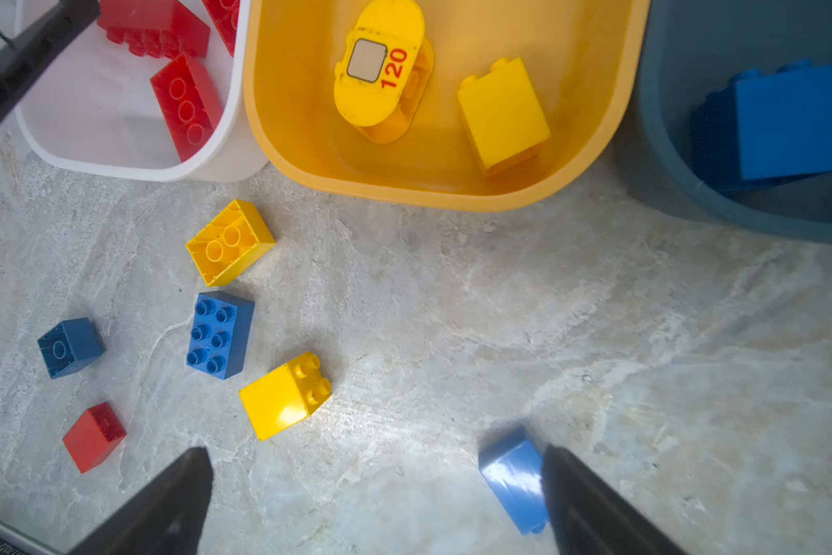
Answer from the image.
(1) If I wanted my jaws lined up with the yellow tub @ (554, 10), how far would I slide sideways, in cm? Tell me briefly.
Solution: Close to 9.7 centimeters right.
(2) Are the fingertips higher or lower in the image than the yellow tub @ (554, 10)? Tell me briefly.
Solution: In the image, the fingertips appear lower than the yellow tub @ (554, 10).
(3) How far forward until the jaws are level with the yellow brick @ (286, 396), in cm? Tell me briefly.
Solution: Around 9.0 centimeters to go.
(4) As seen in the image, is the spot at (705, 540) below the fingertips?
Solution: Yes.
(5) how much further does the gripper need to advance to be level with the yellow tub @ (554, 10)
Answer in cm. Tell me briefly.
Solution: 16.3 centimeters more.
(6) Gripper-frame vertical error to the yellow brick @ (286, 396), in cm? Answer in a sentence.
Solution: Move 6.7 centimeters down.
